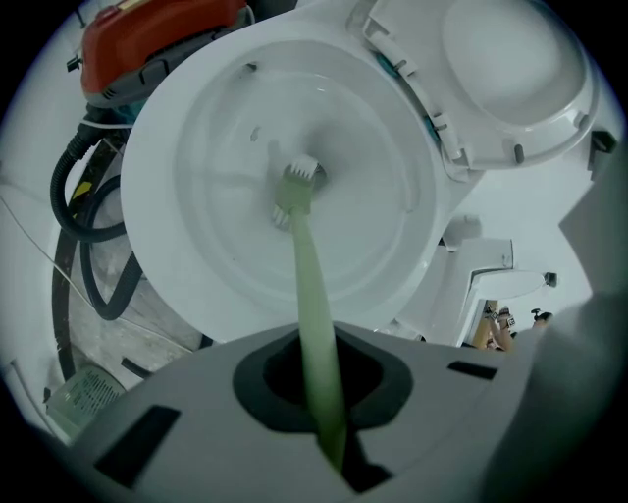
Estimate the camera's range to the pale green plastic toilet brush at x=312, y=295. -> 10.1 centimetres
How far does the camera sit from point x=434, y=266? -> 80.5 centimetres
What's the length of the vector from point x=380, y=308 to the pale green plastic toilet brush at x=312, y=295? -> 10.6 centimetres
